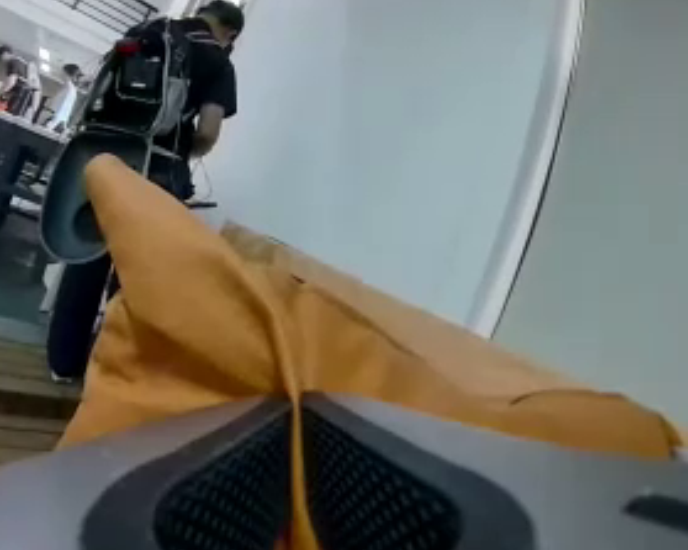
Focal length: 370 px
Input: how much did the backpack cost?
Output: Can't tell the backpack's price from a photo.
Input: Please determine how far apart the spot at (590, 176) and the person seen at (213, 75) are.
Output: 124.6 cm
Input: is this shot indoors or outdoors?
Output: It looks like an indoor space.
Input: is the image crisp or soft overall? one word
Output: Soft
